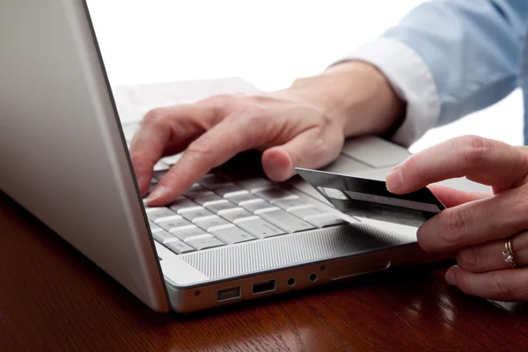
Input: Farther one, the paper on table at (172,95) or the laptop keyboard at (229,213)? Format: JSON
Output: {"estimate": "paper on table"}
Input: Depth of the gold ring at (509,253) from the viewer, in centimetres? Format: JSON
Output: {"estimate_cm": 53.4}
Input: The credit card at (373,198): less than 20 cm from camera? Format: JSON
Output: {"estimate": false}
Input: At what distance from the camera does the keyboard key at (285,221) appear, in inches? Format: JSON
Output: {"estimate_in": 22.9}
